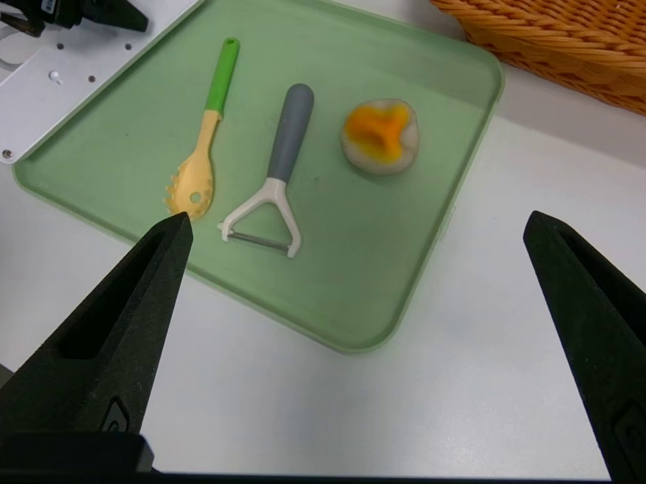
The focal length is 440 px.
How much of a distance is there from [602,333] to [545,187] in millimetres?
284

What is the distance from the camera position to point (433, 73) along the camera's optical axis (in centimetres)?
36.9

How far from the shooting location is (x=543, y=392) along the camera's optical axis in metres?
0.30

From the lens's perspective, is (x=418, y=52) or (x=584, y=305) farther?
(x=418, y=52)

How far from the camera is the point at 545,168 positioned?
0.34 metres

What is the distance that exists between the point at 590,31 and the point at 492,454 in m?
0.28

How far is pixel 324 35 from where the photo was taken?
39.4 centimetres

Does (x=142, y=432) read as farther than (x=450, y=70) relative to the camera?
No

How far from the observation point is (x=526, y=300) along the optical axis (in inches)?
12.51

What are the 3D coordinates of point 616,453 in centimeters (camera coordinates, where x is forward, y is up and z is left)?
(7.8, -3.8, -5.3)

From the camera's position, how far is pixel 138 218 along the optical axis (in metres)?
0.38

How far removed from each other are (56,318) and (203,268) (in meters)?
0.14

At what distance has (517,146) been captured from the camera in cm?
34.6

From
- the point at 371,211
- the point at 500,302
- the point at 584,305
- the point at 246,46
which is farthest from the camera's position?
the point at 246,46

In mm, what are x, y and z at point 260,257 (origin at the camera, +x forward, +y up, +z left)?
(354, -12, 51)

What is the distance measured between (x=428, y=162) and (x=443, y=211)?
0.140ft

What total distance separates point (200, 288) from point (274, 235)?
0.07 m

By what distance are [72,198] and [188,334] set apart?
171 millimetres

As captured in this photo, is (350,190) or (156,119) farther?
(156,119)

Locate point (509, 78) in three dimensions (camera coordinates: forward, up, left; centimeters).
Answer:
(36.0, 13.5, -15.4)

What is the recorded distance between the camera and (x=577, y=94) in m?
0.35

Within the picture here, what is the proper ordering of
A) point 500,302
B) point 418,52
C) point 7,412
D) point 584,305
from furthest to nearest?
1. point 418,52
2. point 500,302
3. point 584,305
4. point 7,412

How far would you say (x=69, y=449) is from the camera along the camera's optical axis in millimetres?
56
